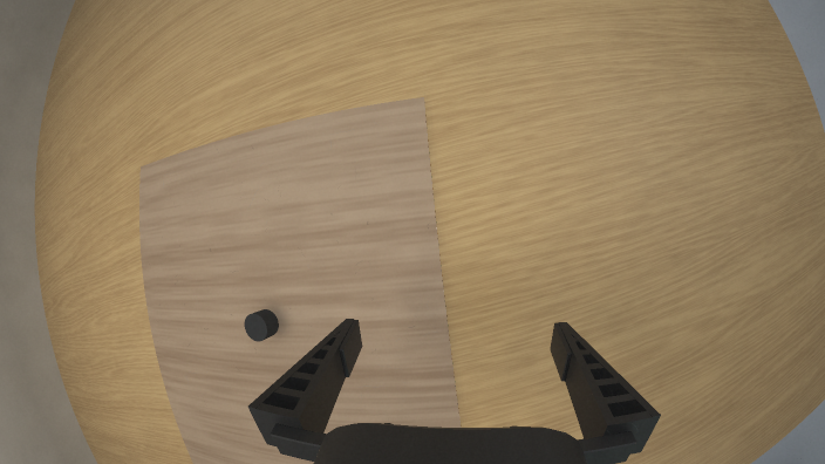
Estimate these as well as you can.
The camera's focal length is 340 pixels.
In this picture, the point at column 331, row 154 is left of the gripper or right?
left
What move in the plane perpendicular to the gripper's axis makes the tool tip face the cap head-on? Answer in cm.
left: 13.1, then down: 2.4
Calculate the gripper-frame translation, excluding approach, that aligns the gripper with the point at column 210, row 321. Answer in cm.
left: 19.7, then down: 3.8
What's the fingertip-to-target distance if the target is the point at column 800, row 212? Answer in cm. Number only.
34.3
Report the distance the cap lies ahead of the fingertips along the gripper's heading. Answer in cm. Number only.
3.1
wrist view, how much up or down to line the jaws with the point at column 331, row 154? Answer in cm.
up: 8.1
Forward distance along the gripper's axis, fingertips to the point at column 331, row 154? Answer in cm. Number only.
8.3
